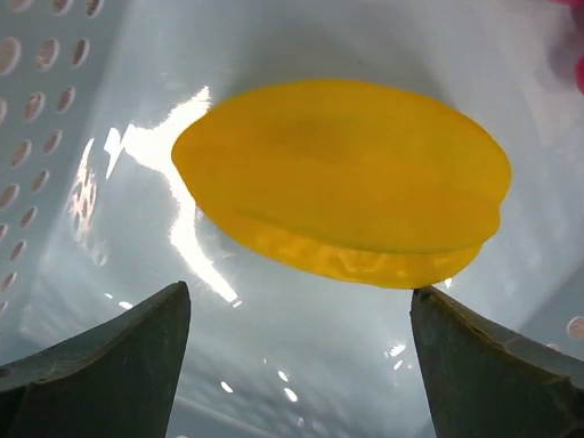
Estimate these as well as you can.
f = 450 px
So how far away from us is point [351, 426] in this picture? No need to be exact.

22 centimeters

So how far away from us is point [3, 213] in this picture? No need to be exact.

14 centimeters

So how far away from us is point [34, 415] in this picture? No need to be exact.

6 centimeters

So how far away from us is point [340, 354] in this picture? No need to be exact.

20 centimeters

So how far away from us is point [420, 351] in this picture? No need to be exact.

13 centimeters

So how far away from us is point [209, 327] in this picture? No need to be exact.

19 centimeters

